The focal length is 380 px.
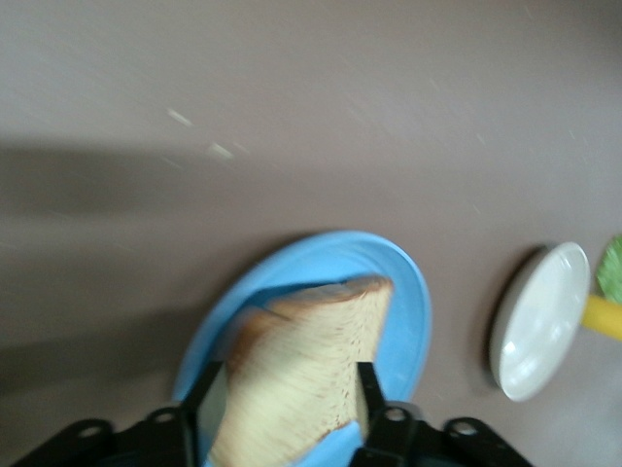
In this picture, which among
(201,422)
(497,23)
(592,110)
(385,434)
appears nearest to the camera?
(385,434)

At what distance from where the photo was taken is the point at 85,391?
18.9 centimetres

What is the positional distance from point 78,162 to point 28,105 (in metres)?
0.027

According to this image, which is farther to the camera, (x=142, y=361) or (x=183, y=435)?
(x=142, y=361)

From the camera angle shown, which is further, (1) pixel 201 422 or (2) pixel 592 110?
(2) pixel 592 110

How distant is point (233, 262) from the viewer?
0.715 feet

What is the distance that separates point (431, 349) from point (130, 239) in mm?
289

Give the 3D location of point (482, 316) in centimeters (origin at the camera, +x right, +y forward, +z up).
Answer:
(18.0, 40.1, -8.4)

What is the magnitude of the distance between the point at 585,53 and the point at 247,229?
0.405m

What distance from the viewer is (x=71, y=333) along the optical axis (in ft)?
0.587

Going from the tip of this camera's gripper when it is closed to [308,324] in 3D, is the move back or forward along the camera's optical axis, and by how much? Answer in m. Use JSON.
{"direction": "forward", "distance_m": 0.031}

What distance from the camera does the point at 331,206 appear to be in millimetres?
249

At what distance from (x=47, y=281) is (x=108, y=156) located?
0.206 ft

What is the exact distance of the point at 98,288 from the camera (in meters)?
0.181

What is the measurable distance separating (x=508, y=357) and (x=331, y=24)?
16.21 inches

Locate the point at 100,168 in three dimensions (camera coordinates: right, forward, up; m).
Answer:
(-0.096, 0.169, 0.031)

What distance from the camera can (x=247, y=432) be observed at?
0.610 feet

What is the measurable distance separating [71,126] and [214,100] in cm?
6.5

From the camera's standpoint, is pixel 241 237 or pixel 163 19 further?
pixel 241 237

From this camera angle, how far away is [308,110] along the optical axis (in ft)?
0.728

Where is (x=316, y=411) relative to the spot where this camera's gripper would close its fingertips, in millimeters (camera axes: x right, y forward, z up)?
(12, 47, -35)

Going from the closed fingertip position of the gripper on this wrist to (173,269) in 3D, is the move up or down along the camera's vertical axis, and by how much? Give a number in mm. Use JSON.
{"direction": "up", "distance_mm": 45}

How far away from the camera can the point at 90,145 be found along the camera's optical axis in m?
0.164

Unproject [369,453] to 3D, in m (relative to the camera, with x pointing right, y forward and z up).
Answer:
(0.013, 0.089, -0.052)

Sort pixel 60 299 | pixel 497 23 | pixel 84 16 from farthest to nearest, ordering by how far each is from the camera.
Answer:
1. pixel 497 23
2. pixel 60 299
3. pixel 84 16

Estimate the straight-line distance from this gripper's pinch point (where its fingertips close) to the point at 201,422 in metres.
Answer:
0.048

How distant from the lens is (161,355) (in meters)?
0.207
